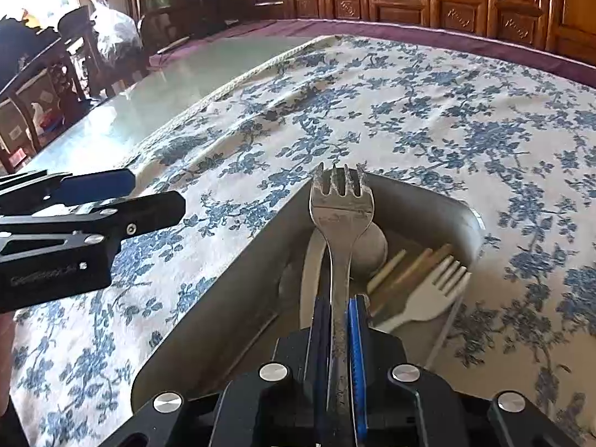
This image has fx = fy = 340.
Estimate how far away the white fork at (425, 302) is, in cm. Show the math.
Physical size ~ 2.3 cm
Edges: (413, 290), (438, 315)
Apparent size = sqrt((438 - 413)**2 + (315 - 290)**2) = 35 px
Distance = focal length * physical size / apparent size = 340 * 2.3 / 35 = 22.3 cm
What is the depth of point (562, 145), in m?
0.325
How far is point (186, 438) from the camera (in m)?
0.060
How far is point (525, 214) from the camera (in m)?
0.261
